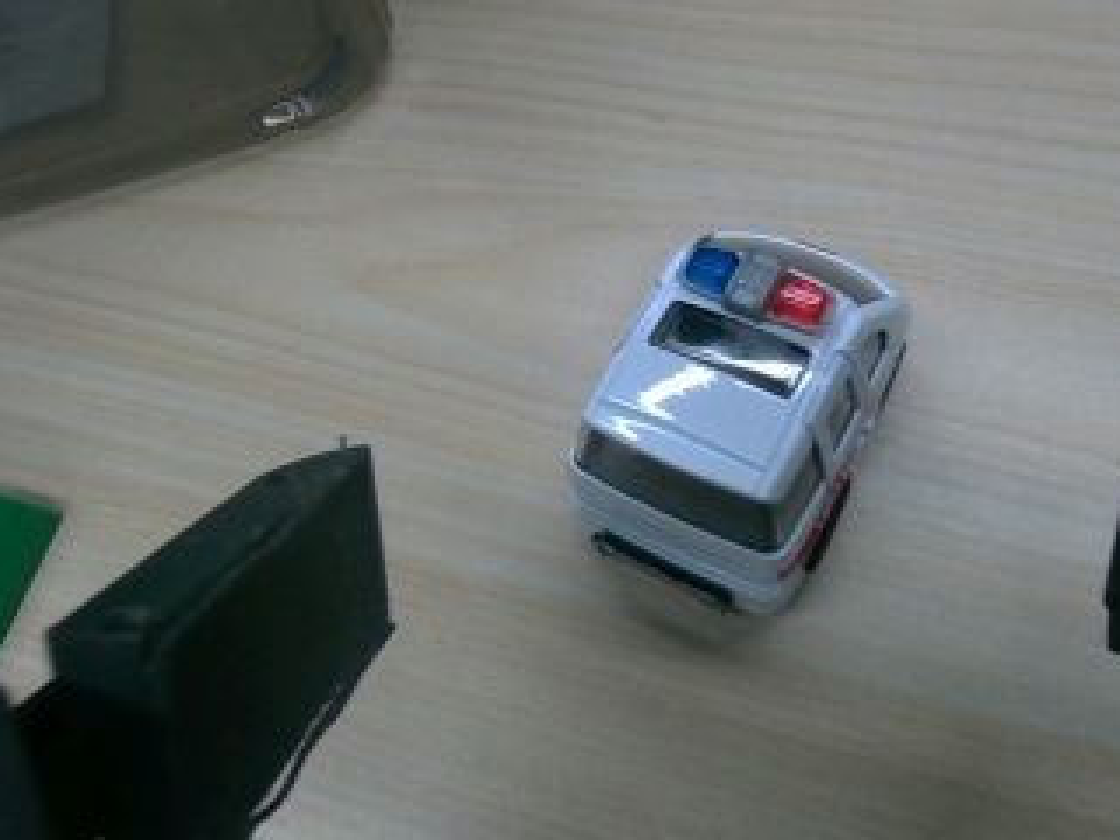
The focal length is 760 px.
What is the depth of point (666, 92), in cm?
17.9
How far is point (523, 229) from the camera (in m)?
0.164
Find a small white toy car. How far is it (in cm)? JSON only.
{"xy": [736, 400], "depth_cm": 9.6}
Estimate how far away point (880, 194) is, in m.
0.160
